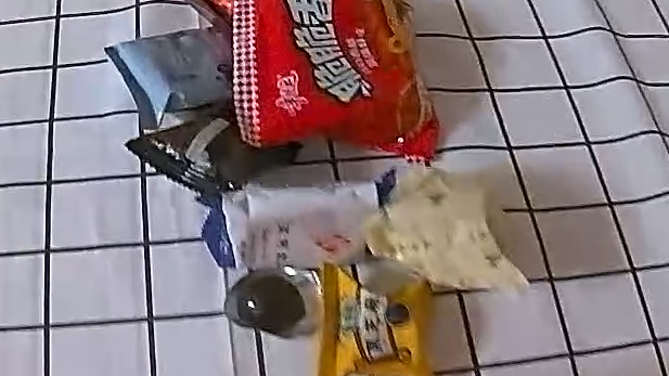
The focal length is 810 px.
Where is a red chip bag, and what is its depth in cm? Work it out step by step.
Pixel: (323, 49)
Edge pixels: (235, 51), (414, 67)
Size in pixels = √((414 - 235)² + (67 - 51)²) = 180 px
Actual size ≈ 8.7 cm
Depth = focal length × actual size / size in pixels = 810 × 8.7 / 180 = 39.1 cm
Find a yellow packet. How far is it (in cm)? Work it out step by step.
Pixel: (371, 333)
Edge pixels: (321, 324), (427, 326)
Size in pixels = √((427 - 321)² + (326 - 324)²) = 106 px
Actual size ≈ 4.4 cm
Depth = focal length × actual size / size in pixels = 810 × 4.4 / 106 = 33.6 cm
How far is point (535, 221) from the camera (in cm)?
38.1
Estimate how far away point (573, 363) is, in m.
0.35
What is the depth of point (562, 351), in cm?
34.8
